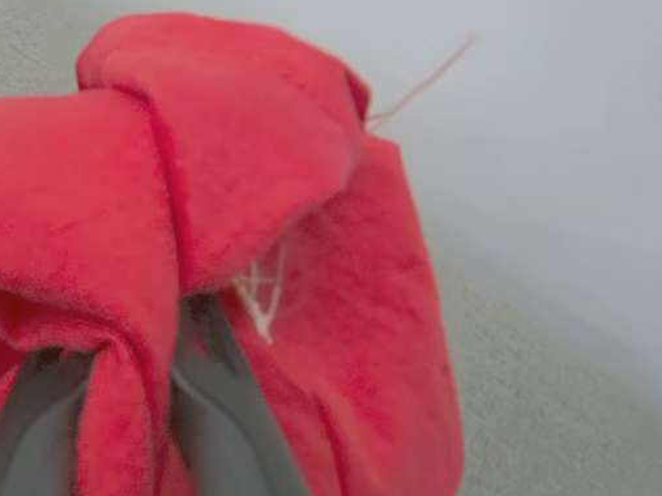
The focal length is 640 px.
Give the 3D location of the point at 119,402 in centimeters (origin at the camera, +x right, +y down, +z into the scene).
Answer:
(-2.5, 1.9, 7.3)

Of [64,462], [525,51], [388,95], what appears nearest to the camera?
[64,462]

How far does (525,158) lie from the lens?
0.559m

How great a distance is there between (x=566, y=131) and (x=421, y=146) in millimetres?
107

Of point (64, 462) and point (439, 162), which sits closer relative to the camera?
point (64, 462)

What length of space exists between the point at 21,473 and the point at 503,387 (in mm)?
338

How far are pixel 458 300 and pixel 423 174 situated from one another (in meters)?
0.222

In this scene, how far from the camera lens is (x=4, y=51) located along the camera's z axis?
377mm

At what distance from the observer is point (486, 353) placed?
38.9 centimetres

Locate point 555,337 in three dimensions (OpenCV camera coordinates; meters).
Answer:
(0.126, 0.052, 0.429)

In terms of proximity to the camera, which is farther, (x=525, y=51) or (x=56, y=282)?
(x=525, y=51)

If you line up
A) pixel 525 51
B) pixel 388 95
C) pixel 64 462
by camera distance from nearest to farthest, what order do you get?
1. pixel 64 462
2. pixel 525 51
3. pixel 388 95

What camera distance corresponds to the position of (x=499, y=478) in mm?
337

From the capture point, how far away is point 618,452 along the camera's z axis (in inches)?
15.24

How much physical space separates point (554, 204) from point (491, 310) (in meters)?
0.185

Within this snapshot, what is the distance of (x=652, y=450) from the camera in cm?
40.2

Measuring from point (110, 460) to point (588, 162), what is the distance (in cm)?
52.3

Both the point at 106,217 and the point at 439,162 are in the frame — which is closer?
the point at 106,217

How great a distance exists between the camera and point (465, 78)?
540mm

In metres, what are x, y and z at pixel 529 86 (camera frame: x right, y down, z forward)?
(0.138, -0.118, 0.527)

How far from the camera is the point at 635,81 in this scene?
497 mm

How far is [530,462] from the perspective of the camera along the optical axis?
35.3 cm

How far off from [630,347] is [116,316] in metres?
0.603
